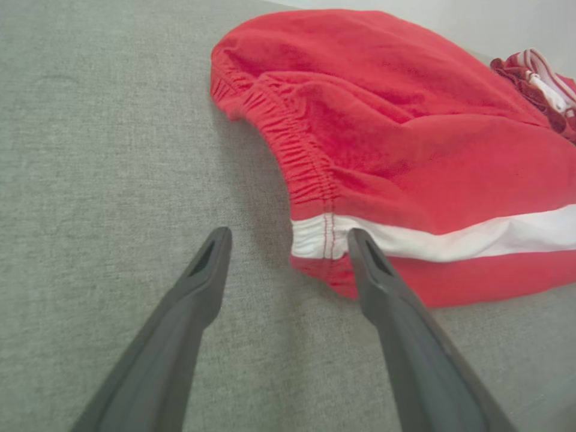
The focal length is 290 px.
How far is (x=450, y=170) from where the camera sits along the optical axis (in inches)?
6.42

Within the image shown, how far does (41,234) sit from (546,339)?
0.28 m

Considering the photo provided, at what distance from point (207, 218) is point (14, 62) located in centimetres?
14.6

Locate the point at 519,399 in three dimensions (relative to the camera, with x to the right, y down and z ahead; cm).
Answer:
(12.8, 10.1, 15.1)

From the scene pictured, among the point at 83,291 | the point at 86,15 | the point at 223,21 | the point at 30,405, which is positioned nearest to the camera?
the point at 30,405

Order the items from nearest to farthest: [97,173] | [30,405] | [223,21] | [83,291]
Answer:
[30,405] < [83,291] < [97,173] < [223,21]

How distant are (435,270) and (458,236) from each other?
0.02 metres

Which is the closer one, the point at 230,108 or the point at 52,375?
the point at 52,375

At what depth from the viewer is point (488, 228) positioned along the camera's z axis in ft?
0.54

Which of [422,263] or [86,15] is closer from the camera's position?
[422,263]

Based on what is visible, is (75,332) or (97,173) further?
(97,173)

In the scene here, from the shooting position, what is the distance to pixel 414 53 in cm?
18.8

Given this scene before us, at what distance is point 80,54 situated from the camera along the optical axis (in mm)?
172

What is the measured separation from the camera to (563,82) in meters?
0.37

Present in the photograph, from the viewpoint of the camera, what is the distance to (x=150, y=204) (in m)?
0.13

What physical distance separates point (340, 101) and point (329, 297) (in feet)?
0.30

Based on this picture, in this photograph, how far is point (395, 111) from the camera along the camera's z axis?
173 millimetres

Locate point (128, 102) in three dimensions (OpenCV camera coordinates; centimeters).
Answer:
(-8.9, -6.4, 16.1)

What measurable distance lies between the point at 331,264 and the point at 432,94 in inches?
5.58

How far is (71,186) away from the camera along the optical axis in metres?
0.12

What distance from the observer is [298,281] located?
0.451 feet

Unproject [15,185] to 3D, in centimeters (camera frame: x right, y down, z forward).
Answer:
(-11.7, -1.4, 11.7)

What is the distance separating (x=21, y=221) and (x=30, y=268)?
0.86 inches
